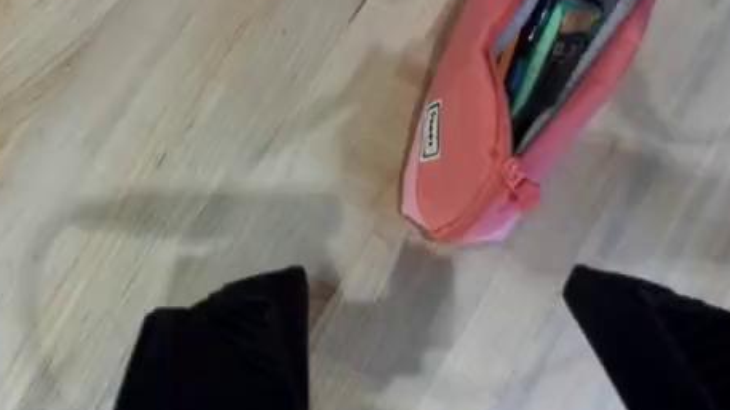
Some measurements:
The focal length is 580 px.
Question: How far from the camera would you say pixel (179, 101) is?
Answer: ~38.5 cm

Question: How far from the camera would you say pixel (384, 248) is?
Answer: ~40.6 cm

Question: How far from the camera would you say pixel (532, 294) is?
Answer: ~42.7 cm

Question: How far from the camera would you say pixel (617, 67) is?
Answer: ~36.5 cm

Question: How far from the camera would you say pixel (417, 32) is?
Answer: ~42.7 cm

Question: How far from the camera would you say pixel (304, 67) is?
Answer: ~40.6 cm

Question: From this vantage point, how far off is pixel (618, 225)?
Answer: ~44.7 cm

